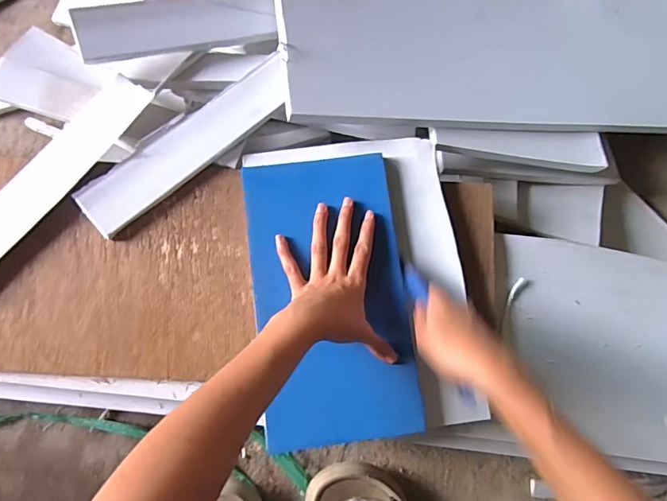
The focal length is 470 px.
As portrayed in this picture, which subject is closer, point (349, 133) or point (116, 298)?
point (116, 298)

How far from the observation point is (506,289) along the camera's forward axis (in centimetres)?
51.5

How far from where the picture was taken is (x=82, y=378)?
491 millimetres

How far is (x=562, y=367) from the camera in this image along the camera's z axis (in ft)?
1.682

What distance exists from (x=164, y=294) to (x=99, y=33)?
27.9cm

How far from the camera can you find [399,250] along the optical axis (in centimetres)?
50.1

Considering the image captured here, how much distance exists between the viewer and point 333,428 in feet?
1.480

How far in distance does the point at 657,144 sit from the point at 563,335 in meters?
0.321

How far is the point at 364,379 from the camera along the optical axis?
0.459 metres

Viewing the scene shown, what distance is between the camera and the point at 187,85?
547 millimetres

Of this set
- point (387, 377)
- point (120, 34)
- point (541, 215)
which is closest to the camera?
point (387, 377)

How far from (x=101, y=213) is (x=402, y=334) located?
33.7 centimetres

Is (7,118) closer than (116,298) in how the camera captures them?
No

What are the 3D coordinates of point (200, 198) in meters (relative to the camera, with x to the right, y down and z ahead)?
(-0.144, -0.056, 0.519)

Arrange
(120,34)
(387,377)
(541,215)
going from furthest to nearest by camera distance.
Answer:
1. (541,215)
2. (120,34)
3. (387,377)

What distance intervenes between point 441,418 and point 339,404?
10.2 centimetres

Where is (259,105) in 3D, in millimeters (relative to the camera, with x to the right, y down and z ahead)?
(-82, -159, 524)

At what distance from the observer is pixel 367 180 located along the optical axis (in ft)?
1.646

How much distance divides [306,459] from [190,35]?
491 mm

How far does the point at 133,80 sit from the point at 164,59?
41 millimetres

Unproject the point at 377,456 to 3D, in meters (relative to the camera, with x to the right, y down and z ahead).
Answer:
(0.051, 0.237, 0.546)

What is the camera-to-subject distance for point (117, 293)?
0.498m
